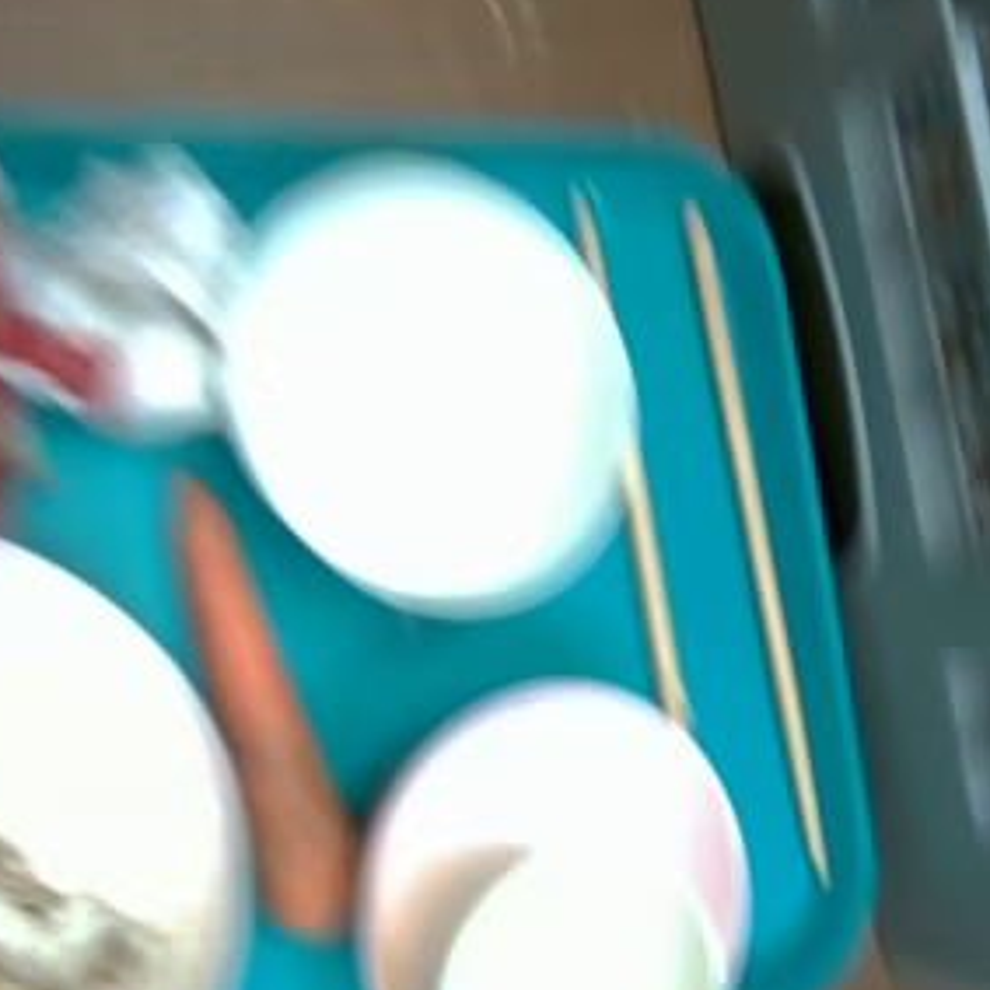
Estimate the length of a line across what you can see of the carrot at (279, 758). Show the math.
True size ≈ 12.7 cm
Edge pixels: (207, 492), (328, 934)
Size in pixels = √((328 − 207)² + (934 − 492)²) = 458 px
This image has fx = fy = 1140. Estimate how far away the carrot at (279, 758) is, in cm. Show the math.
Distance from the camera = focal length × true size / size in pixels = 1140 × 12.7 / 458 = 31.6 cm
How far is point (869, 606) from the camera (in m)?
0.408
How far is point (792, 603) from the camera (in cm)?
41.5
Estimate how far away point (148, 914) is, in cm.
29.9
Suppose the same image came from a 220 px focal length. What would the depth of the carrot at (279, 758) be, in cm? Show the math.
Distance from the camera = focal length × true size / size in pixels = 220 × 12.7 / 458 = 6.1 cm
